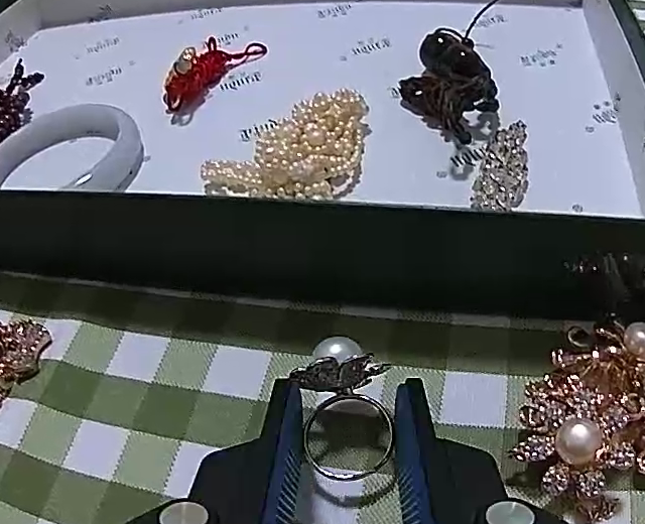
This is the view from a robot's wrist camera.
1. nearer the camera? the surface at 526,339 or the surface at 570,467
surface at 570,467
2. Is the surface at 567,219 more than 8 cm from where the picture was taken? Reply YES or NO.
YES
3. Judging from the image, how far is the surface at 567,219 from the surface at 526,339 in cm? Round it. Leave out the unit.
4
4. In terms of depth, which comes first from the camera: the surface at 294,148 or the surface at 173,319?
surface at 173,319
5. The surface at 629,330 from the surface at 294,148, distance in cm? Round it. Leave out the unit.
12
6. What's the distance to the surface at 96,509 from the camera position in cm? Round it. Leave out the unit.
13
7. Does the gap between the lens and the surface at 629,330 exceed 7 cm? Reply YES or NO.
YES
